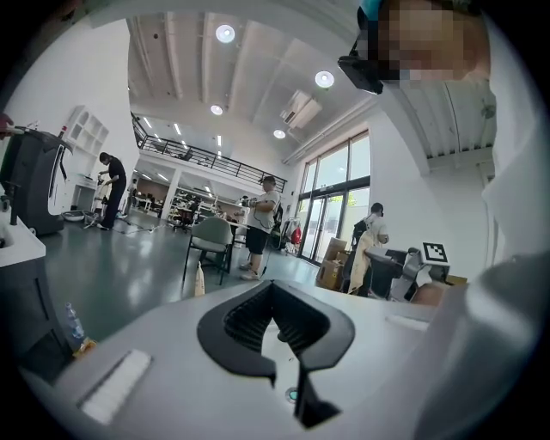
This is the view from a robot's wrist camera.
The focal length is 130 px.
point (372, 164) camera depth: 261 centimetres
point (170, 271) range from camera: 129 centimetres
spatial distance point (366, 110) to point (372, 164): 200 centimetres
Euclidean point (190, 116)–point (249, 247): 751 centimetres
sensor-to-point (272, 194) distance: 194 centimetres
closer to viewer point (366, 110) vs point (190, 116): point (366, 110)
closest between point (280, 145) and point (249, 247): point (249, 247)
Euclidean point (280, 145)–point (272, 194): 614 centimetres
